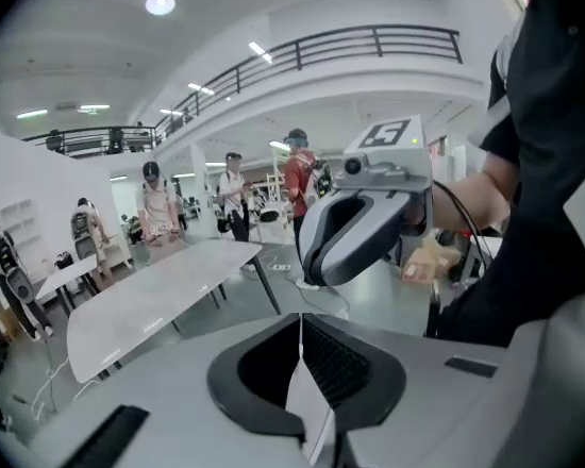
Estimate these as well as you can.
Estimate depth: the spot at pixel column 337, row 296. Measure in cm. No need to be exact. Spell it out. one hundred sixty-three centimetres
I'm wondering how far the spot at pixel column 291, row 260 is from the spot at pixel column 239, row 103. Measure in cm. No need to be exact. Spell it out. two hundred eighty-eight centimetres
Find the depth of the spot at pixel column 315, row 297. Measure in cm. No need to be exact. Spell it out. one hundred sixty-five centimetres
